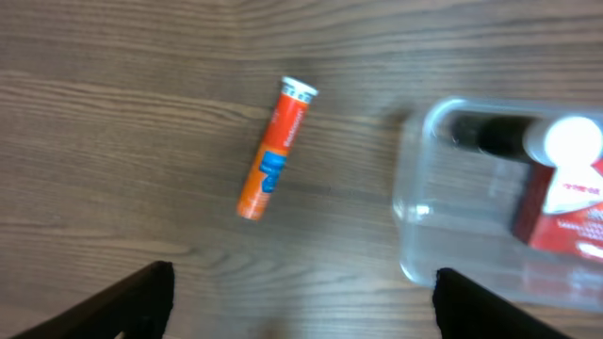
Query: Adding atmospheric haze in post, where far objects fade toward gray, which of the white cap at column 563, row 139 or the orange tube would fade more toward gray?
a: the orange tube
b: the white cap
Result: a
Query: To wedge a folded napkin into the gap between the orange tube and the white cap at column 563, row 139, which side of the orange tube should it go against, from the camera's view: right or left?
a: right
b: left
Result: a
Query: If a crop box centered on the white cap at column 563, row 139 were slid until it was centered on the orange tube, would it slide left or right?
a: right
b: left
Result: b
